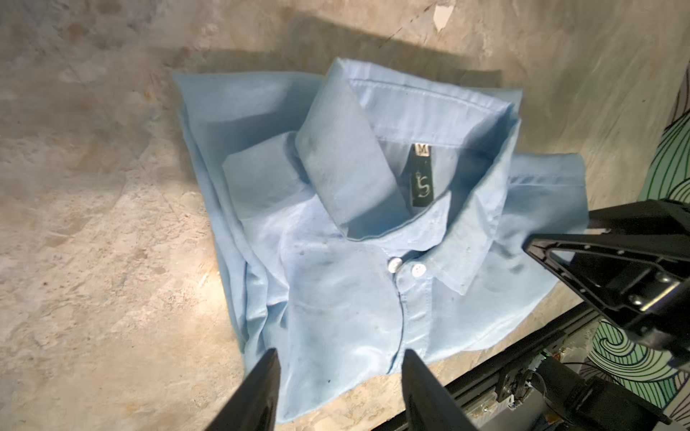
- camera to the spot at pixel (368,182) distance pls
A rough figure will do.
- 13 centimeters
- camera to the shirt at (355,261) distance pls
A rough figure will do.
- 16 centimeters
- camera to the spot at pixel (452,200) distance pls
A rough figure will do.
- 16 centimeters
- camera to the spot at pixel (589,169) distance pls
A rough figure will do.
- 35 centimeters
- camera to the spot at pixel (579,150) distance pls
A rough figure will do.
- 32 centimeters
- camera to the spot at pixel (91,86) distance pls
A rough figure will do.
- 11 centimeters
